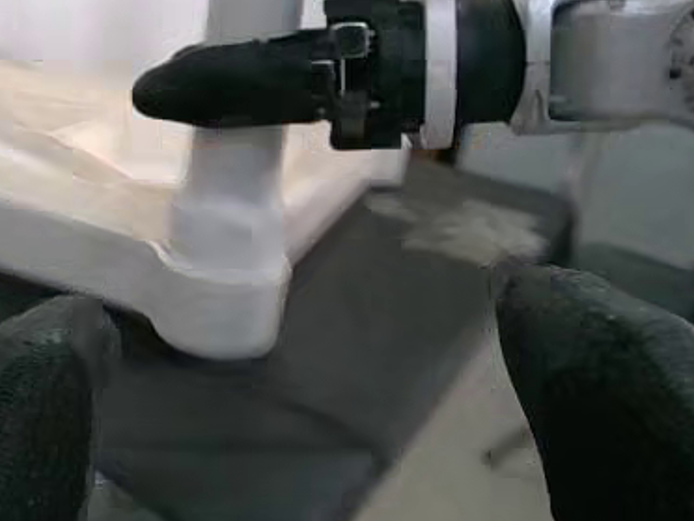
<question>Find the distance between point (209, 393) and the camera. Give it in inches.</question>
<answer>Depth: 12.9 in.</answer>
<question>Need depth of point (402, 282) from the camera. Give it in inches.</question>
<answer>Depth: 18.7 in.</answer>
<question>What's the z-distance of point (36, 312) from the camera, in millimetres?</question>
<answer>91 mm.</answer>
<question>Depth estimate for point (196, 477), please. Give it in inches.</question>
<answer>Close to 10.8 in.</answer>
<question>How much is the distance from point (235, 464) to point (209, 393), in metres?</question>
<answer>It comes to 0.047 m.</answer>
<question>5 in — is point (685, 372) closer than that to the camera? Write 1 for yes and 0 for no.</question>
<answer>1</answer>
